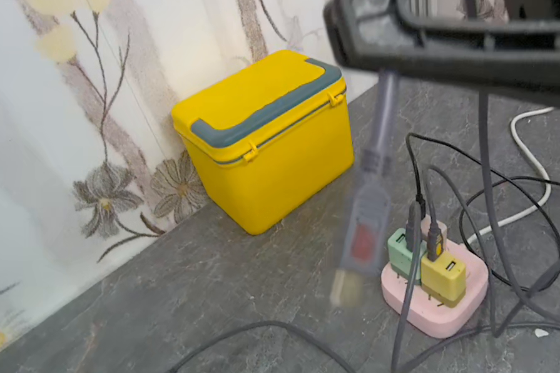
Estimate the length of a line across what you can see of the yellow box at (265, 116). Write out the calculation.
Actual span ≈ 20.3 cm
Opposite edges: (241, 70), (308, 198)
Span in the image = √((308 − 241)² + (198 − 70)²) = 144 px
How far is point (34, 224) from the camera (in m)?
0.535
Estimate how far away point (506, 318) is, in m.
0.441
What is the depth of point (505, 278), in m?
0.482
